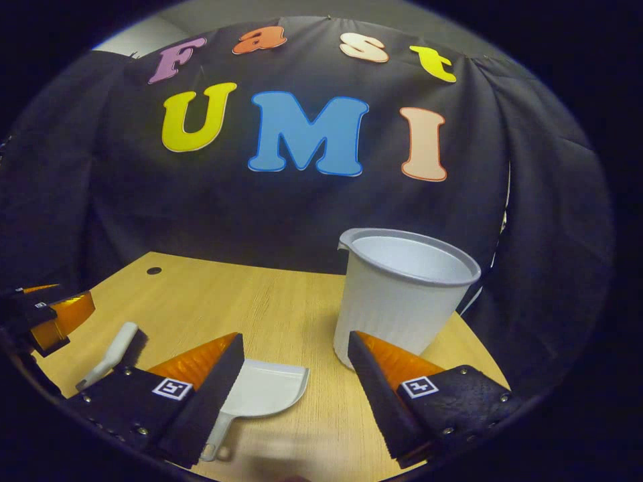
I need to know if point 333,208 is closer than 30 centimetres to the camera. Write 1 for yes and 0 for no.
0
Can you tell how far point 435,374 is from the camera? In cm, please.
7.4
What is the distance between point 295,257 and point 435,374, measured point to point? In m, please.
0.572
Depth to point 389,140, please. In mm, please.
516
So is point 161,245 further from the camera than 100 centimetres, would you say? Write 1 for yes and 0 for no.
0
